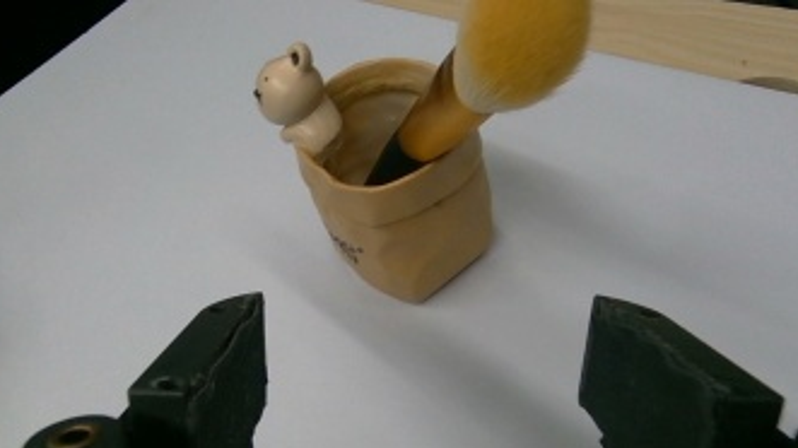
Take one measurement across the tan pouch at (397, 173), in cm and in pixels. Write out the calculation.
Physical size ~ 9.8 cm
Edges: (346, 70), (450, 277)
Size in the image = sqrt((450 - 346)**2 + (277 - 70)**2) = 232 px
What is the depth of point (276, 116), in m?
0.20
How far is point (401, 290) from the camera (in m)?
0.23
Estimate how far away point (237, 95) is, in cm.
37.0
